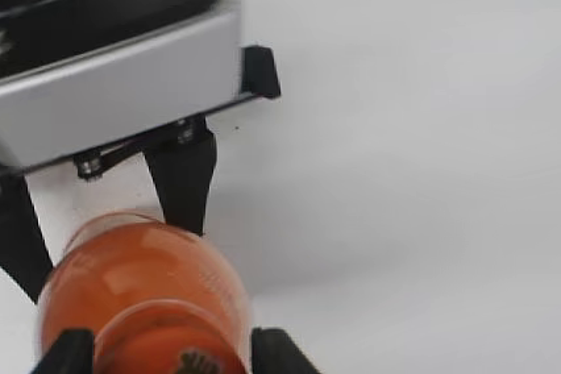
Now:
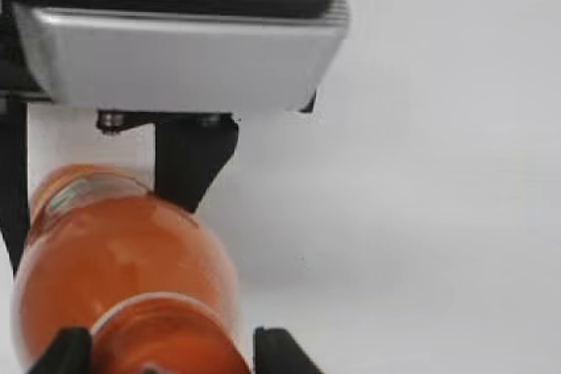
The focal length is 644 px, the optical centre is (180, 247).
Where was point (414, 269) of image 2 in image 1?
[451, 216]
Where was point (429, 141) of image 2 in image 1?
[423, 89]
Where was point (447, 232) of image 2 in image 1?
[472, 170]
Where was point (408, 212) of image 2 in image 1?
[426, 163]
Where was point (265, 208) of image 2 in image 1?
[281, 204]
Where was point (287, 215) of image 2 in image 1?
[305, 203]
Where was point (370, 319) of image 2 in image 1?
[423, 278]
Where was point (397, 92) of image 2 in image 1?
[373, 54]
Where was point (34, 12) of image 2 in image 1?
out of view
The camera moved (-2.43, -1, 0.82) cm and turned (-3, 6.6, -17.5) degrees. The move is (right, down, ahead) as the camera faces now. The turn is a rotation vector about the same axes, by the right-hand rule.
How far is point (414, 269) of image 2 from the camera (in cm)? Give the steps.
In image 1: (451, 216)
Lens distortion: small
Corrected for the turn = (451, 216) rotated by (3, -6.6, 17.5) degrees = (370, 253)
Shift in x = 370 − 414 = -44 px
Pixels from centre = 370 − 180 = 190 px
Depth = (focal length × move right − pixels from centre × move ahead) ÷ shift = (644 × (-2.43) − 190 × 0.82) ÷ (-44) = (-1564.92 − 155.8) ÷ (-44) = -1720.72 ÷ (-44) = 39.1 cm
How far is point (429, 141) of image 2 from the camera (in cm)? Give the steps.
In image 1: (423, 89)
Lens distortion: small
Corrected for the turn = (423, 89) rotated by (3, -6.6, 17.5) degrees = (384, 128)
Shift in x = 384 − 429 = -45 px
Pixels from centre = 384 − 180 = 204 px
Depth = (focal length × move right − pixels from centre × move ahead) ÷ shift = (644 × (-2.43) − 204 × 0.82) ÷ (-45) = (-1564.92 − 167.28) ÷ (-45) = -1732.2 ÷ (-45) = 38.5 cm
